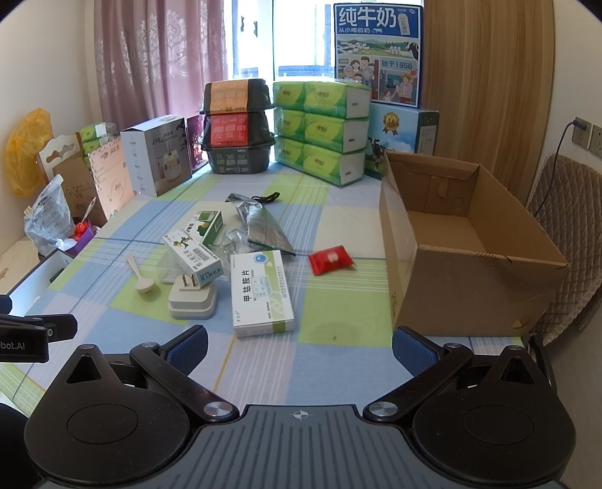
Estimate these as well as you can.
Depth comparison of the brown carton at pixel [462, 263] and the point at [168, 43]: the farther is the point at [168, 43].
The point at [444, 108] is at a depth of 65.7 cm.
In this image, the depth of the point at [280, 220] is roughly 54.8 cm.
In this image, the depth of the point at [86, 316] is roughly 33.8 cm.
